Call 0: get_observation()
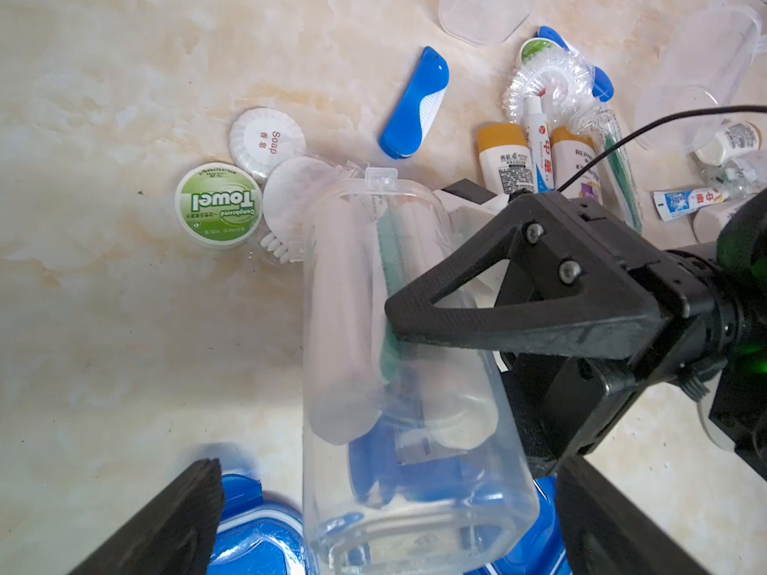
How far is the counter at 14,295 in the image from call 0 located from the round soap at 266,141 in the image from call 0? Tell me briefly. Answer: Somewhere around 5.7 in.
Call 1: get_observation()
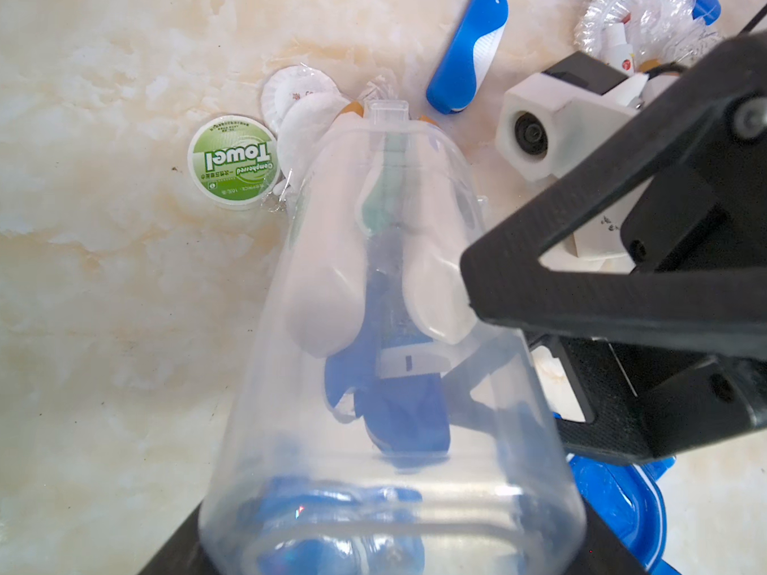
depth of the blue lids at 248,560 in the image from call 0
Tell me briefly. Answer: Depth: 7.4 in.
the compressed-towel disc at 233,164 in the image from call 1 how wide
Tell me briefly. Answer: 1.8 in, roughly.
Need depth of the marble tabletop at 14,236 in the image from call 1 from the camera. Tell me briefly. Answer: Approximately 7.0 in.
